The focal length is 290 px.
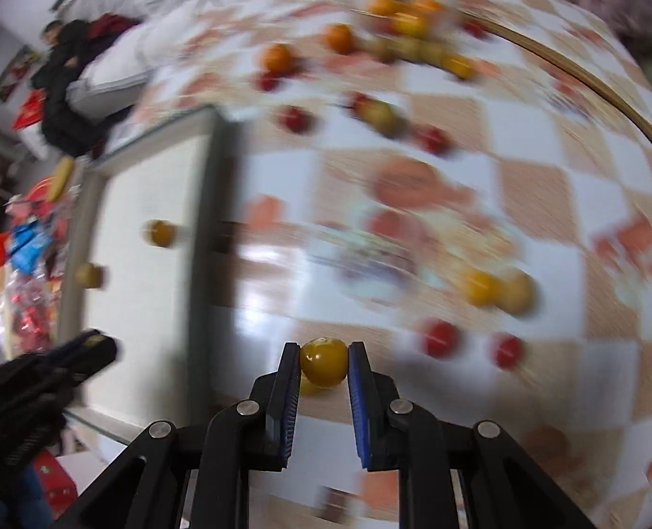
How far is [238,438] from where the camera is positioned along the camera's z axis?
0.192ft

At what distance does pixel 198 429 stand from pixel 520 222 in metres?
0.202

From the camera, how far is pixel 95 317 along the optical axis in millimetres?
229

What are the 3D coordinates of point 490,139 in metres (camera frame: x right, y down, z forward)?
(0.123, -0.095, 0.179)

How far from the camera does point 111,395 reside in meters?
0.200

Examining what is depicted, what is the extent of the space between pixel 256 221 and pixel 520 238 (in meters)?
0.184

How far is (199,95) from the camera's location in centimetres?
28.4

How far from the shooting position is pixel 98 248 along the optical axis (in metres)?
0.254

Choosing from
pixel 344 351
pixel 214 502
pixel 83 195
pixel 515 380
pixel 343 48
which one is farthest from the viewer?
pixel 83 195

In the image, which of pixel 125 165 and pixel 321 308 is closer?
pixel 321 308

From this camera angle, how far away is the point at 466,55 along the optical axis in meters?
0.206

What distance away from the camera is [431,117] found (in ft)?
0.643

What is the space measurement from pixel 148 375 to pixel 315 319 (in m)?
0.151

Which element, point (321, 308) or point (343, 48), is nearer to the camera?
point (321, 308)

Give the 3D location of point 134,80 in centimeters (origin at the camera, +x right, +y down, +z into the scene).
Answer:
(-83.0, -82.3, 87.9)

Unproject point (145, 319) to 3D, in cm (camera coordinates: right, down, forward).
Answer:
(-15.2, 4.4, 20.8)

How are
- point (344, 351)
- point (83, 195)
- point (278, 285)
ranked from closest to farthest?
1. point (344, 351)
2. point (278, 285)
3. point (83, 195)

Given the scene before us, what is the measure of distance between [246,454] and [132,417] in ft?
0.715

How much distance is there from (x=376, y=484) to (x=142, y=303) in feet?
0.745

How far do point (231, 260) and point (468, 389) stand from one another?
0.180 m

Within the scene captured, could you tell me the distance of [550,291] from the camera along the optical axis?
0.143 metres

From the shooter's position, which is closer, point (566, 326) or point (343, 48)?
point (566, 326)

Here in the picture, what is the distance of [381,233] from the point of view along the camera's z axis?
182 millimetres
